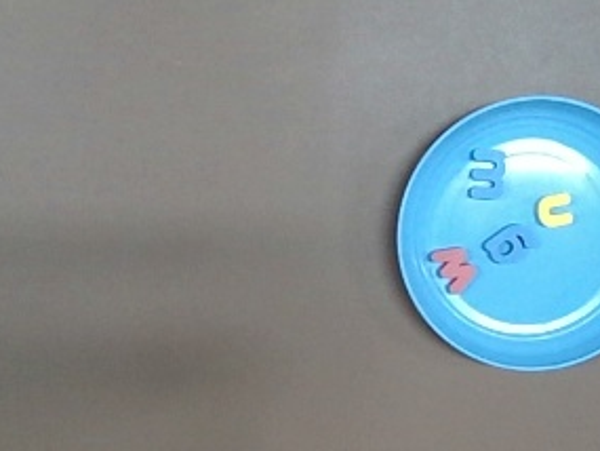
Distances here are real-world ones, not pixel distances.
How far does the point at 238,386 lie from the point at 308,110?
216mm

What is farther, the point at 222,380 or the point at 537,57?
the point at 222,380

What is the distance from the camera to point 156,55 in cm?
59.9

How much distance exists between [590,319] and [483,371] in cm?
8.9

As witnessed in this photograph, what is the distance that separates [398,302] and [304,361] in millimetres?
85

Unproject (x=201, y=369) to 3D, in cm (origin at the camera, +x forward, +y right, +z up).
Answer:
(62.5, -7.6, -11.1)

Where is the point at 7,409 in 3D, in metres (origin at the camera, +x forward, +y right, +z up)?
(0.636, -0.228, -0.144)

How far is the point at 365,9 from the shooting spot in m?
0.588

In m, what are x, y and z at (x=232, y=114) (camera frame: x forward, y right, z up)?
(0.601, -0.049, 0.081)

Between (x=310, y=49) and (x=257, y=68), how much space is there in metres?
0.040

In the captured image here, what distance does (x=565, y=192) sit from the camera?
1.941 feet

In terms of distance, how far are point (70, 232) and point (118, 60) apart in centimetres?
13.3

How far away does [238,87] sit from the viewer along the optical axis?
599 mm

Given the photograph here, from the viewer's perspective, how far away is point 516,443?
620mm

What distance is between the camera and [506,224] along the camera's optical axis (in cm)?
59.6

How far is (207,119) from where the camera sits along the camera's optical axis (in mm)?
602

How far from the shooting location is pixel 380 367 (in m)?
0.618

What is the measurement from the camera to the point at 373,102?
59.5cm

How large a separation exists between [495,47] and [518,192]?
0.106 m
